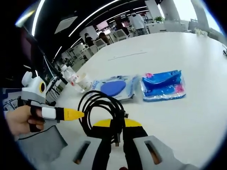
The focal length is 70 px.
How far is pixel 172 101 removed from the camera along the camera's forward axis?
0.507ft

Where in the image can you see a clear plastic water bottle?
(69, 75)

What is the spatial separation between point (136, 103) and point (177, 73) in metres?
0.149

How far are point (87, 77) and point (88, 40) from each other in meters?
3.423

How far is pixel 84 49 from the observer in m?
3.785

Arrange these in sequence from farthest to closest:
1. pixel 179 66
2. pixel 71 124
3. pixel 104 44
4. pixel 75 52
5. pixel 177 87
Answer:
pixel 75 52, pixel 104 44, pixel 71 124, pixel 179 66, pixel 177 87

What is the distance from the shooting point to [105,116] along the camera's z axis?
0.217m

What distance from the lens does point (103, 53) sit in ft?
2.565

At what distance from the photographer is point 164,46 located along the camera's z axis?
1.171 feet

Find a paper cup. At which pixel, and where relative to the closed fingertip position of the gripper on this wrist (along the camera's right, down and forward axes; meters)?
[85,81], offset (-0.150, -0.075, 0.176)

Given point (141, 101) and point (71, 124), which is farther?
point (71, 124)

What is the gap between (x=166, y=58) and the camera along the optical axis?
0.274 meters

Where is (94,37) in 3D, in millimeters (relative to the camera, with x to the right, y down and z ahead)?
(-1683, -3643, 4567)

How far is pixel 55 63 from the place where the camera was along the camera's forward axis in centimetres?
424.0

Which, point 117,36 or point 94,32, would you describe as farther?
point 94,32

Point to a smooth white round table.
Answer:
[198, 106]

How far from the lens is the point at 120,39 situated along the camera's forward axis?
2.385 m

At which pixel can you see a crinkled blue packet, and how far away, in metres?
(162,85), 0.184 metres

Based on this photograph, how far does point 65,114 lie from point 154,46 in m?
0.554

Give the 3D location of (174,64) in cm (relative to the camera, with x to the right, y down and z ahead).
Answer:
(23.4, -9.2, 23.2)

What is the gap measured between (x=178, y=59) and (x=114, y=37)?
3.795m
